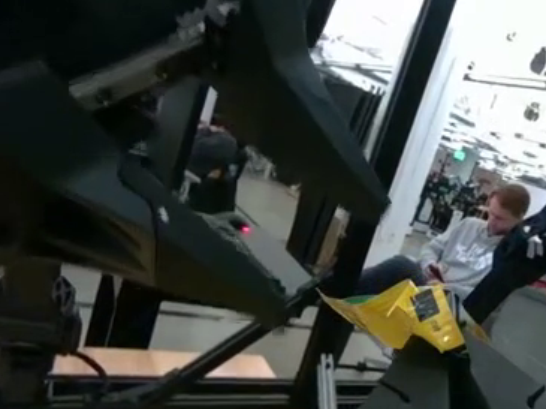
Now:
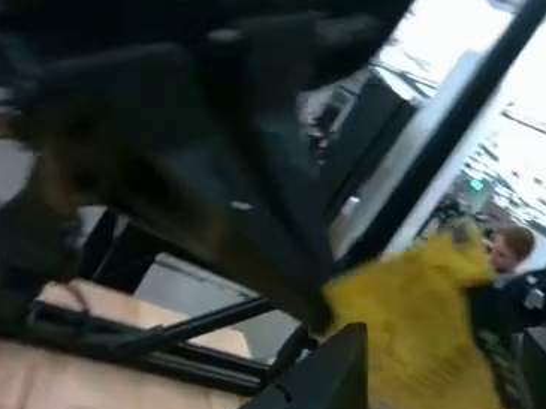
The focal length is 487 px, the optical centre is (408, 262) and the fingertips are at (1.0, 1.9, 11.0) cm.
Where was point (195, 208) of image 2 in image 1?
[120, 231]
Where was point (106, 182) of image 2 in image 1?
[23, 229]
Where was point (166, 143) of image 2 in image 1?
[63, 165]
